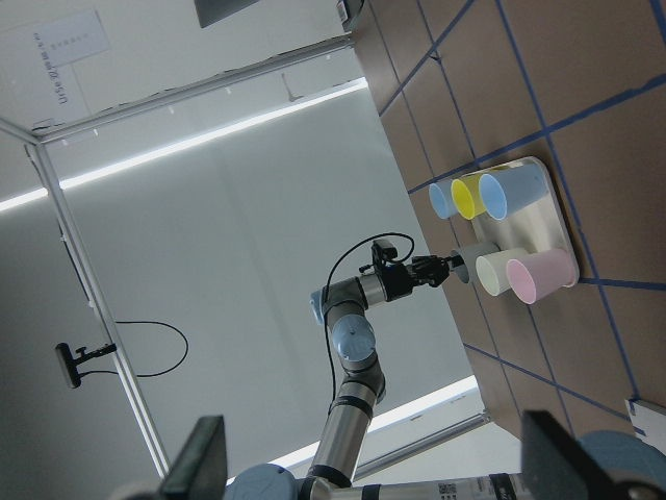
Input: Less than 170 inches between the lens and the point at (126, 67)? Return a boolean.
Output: true
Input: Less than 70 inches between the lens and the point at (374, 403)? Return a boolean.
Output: true
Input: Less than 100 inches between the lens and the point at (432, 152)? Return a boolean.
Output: true
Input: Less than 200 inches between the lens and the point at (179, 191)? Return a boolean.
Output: true
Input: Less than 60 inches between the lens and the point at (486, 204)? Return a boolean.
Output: true
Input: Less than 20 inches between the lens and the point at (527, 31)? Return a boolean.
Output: false
